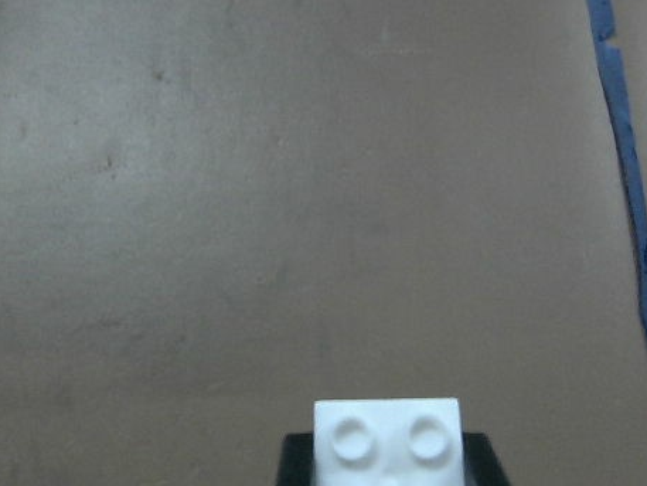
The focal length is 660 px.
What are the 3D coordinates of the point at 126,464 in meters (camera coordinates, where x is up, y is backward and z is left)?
(-0.066, -0.198, 0.059)

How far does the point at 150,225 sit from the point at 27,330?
50mm

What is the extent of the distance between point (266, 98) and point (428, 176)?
0.064 meters

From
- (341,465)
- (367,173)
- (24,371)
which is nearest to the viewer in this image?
(341,465)

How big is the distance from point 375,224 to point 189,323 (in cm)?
7.0

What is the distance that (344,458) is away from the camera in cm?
13.8

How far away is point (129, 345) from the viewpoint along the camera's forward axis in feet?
0.685

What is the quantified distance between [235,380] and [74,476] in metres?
0.054

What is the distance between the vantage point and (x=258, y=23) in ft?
0.811

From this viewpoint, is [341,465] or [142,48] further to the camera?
[142,48]

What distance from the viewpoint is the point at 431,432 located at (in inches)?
5.54

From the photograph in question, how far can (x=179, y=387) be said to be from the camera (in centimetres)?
20.6

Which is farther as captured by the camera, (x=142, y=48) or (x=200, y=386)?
(x=142, y=48)

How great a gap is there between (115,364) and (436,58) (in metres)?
0.157

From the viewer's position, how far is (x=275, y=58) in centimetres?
24.3

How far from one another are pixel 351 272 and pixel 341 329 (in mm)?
19

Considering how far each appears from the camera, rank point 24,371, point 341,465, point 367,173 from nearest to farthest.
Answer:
point 341,465, point 24,371, point 367,173

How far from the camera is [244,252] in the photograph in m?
0.220

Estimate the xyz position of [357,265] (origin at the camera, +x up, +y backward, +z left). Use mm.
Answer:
(-8, -221, -11)

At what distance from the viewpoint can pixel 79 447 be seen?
19.9 centimetres

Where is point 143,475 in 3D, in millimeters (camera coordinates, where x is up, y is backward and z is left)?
(-69, -198, 53)

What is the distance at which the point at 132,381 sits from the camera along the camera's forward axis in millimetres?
206

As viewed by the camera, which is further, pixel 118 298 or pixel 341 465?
pixel 118 298
